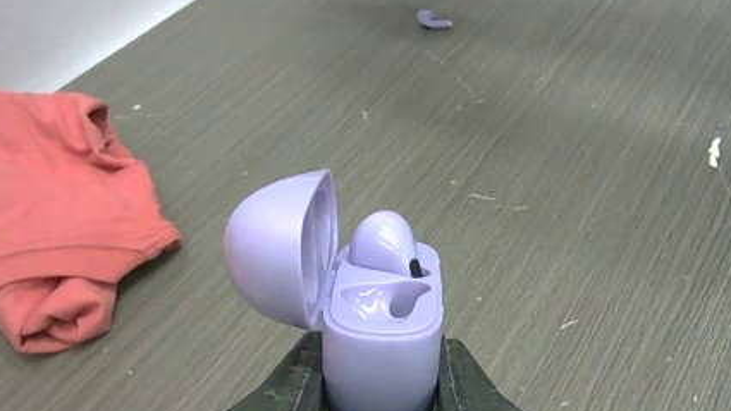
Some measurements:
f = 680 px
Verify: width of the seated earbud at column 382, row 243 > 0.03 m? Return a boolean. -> false
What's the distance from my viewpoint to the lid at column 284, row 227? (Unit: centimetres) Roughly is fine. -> That's 11 cm.
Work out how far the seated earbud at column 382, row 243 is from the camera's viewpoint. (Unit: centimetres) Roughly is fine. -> That's 13 cm.
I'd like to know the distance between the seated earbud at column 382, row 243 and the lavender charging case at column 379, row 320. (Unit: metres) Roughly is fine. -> My estimate is 0.02 m.
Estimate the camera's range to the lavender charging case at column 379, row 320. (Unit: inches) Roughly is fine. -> Estimated at 4 in.
